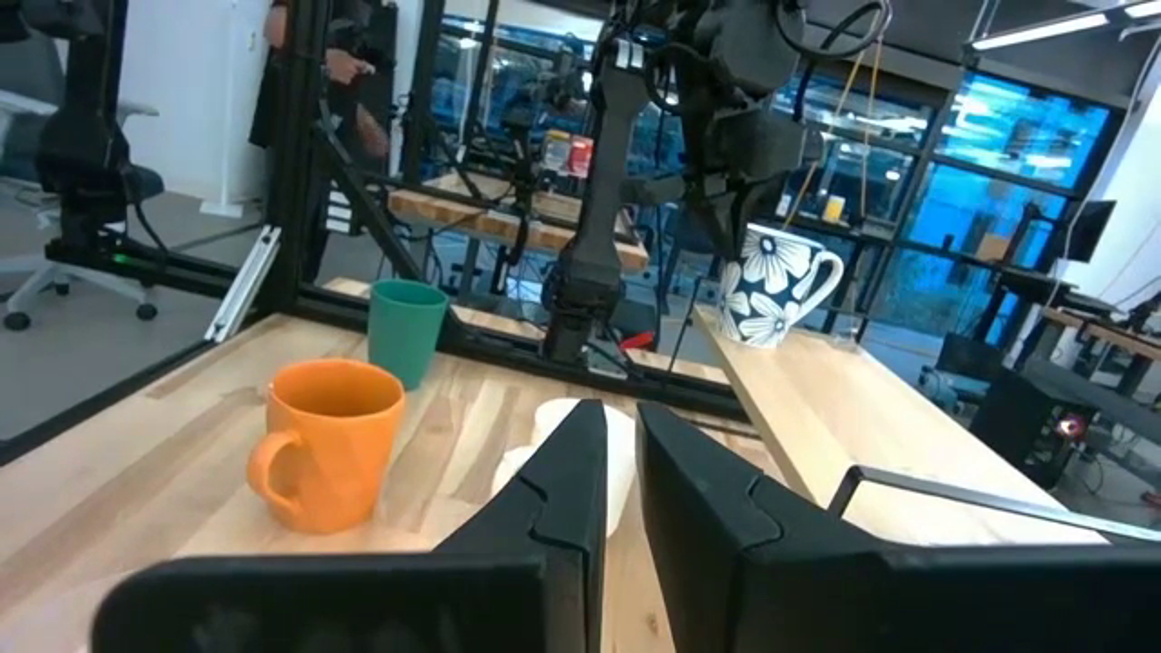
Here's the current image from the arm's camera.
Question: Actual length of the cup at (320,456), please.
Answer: The longest visible dimension of the cup at (320,456) is 12.1 centimeters.

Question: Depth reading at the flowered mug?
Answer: The distance between the lens and the flowered mug is 53.4 centimeters.

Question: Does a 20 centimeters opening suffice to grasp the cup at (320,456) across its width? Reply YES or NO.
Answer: YES

